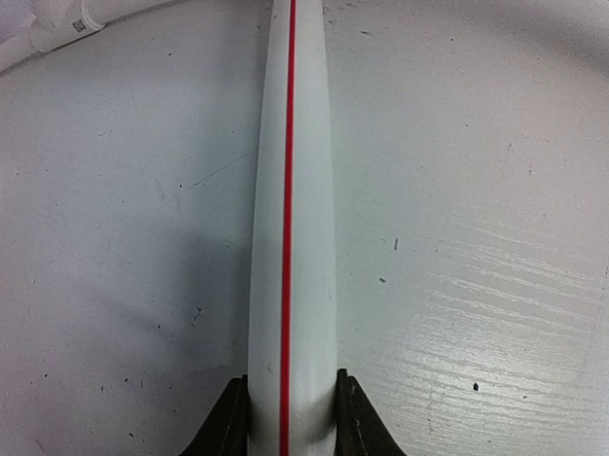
The nearer to the camera, of point (251, 390) and point (463, 226), is point (251, 390).
The depth of point (375, 415) is 7.4 cm.
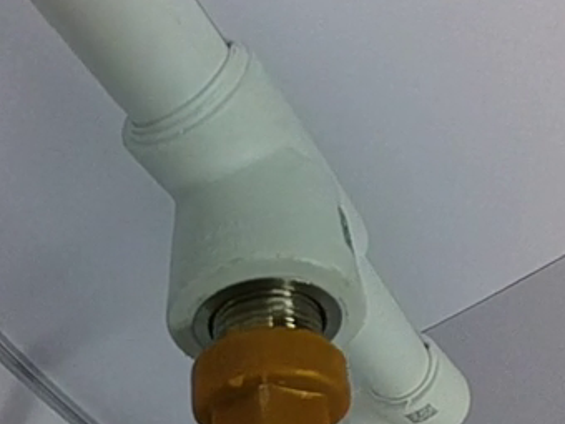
The nearer to the camera, of point (77, 368) and point (331, 17), is point (331, 17).
The depth of point (148, 271) is 52.3 cm.
